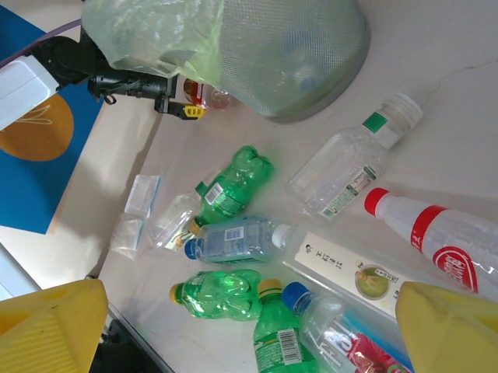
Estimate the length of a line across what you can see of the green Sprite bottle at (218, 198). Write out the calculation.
Physical span ≈ 15.4 cm
Edges: (191, 222), (266, 158)
Span in pixels = sqrt((266 - 191)^2 + (222 - 158)^2) = 99 px
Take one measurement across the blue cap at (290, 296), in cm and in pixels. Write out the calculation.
Physical span ≈ 2.8 cm
Edges: (284, 304), (302, 284)
Span in pixels = sqrt((302 - 284)^2 + (304 - 284)^2) = 27 px
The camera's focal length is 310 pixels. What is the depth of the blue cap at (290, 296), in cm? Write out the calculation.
Depth = focal length * physical span / span in pixels = 310 * 2.8 / 27 = 32.1 cm
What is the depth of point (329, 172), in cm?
33.4
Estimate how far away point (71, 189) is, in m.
0.719
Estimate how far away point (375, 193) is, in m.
0.315
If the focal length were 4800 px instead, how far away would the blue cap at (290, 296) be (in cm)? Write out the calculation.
Depth = focal length * physical span / span in pixels = 4800 * 2.8 / 27 = 497.8 cm
